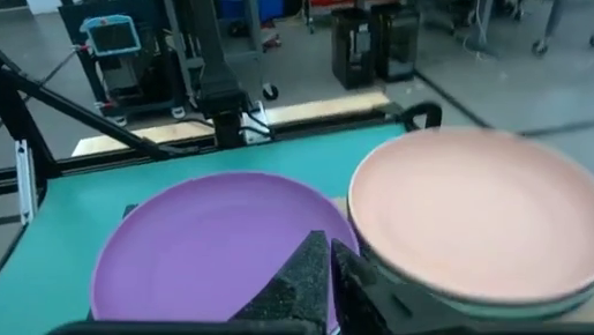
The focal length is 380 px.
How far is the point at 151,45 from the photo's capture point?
8.257 feet

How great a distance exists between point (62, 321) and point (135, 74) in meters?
2.392

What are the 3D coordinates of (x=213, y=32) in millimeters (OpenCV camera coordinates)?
(-154, -248, 690)

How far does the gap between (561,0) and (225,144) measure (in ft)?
10.687

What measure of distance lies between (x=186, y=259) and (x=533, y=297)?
0.243 meters

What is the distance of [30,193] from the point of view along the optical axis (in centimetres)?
63.1

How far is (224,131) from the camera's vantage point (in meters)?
0.736

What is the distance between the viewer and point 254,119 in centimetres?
78.6

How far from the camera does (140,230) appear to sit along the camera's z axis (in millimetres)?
298

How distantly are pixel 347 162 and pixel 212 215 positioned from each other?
380mm

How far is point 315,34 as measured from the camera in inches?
154.99

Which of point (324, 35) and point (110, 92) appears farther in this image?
point (324, 35)

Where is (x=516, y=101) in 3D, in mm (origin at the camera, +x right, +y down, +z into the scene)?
(1402, -424, 2431)

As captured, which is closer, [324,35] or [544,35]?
[544,35]

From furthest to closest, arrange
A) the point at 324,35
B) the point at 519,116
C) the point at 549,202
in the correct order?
1. the point at 324,35
2. the point at 519,116
3. the point at 549,202

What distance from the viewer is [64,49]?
3.809 m

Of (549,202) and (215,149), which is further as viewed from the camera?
(215,149)

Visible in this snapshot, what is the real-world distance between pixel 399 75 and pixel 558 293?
9.226 feet

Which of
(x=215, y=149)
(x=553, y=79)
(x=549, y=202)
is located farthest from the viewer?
(x=553, y=79)

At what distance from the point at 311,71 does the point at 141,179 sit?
2.559 m

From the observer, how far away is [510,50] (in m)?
3.145

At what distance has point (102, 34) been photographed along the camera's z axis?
2.191m

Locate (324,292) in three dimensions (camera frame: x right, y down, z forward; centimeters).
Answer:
(0.5, 2.3, 6.9)
